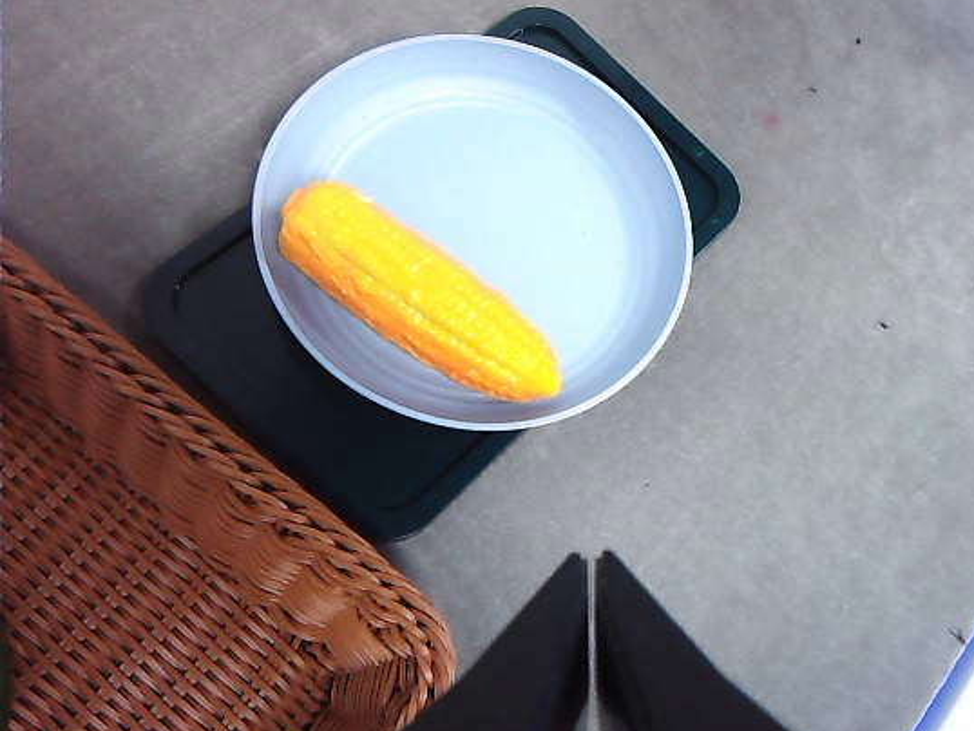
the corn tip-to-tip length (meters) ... 0.141
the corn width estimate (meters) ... 0.045
